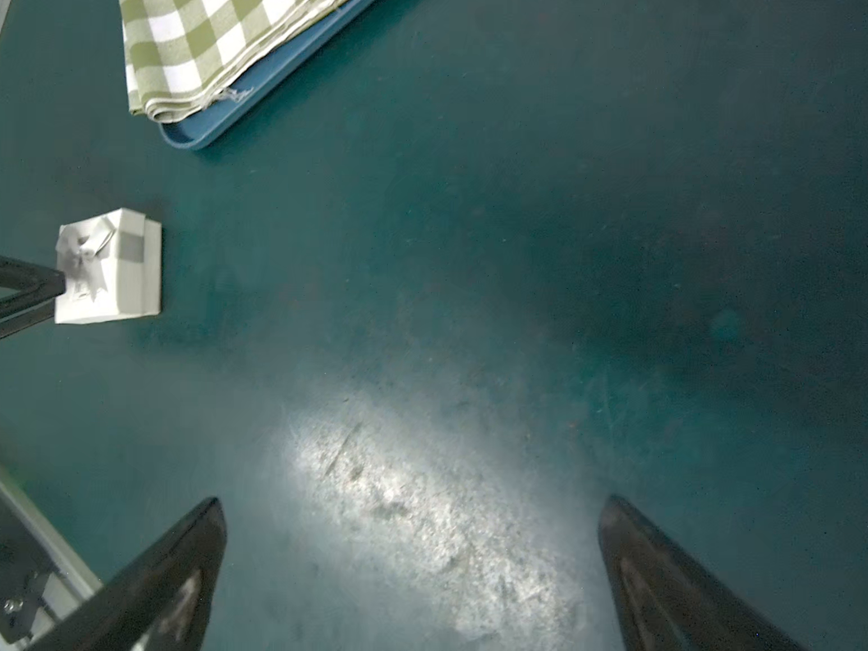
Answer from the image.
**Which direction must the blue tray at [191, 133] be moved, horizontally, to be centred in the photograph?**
right

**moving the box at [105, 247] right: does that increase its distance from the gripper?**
no

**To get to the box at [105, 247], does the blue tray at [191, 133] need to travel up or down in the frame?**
down

